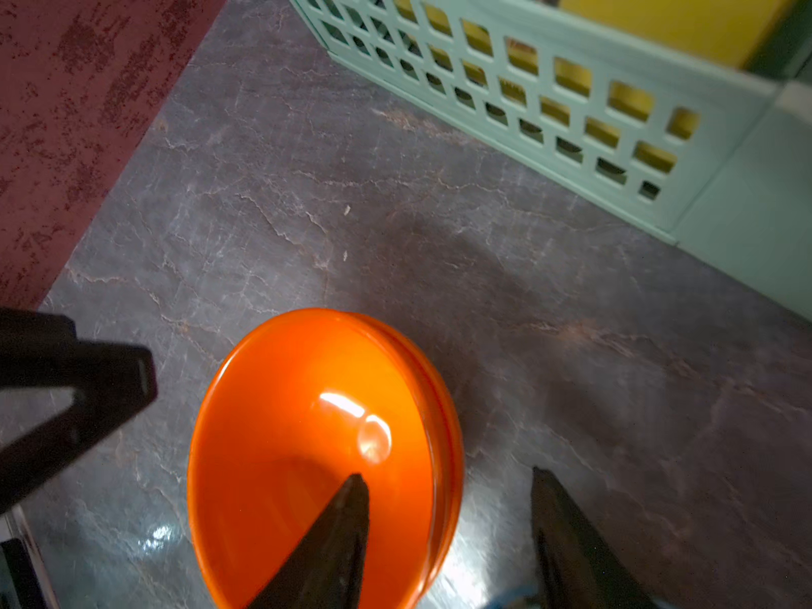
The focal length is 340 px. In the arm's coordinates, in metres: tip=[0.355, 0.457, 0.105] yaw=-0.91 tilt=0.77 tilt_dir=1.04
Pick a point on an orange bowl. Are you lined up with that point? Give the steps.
Orange bowl: at (326, 402)
Where the gripper would land, going straight down: (461, 479)
Offset right in the image ≈ -0.074 m
Offset up in the image ≈ 0.020 m
Image right, in the arm's axes = (cos(yaw), sin(yaw)) = (cos(-0.91), sin(-0.91)) = (0.614, -0.790)
Image up, in the arm's axes = (-sin(yaw), cos(yaw)) = (0.790, 0.614)
Move = offset right × image right + offset up × image up = -0.074 × (0.614, -0.790) + 0.020 × (0.790, 0.614) = (-0.030, 0.071) m
Goal = tip + move = (0.355, 0.457) + (-0.030, 0.071) = (0.325, 0.528) m
Distance to move = √((-0.030)² + 0.071²) = 0.077 m
Lined up (within 0.02 m)? 0.077 ≥ 0.02, so no
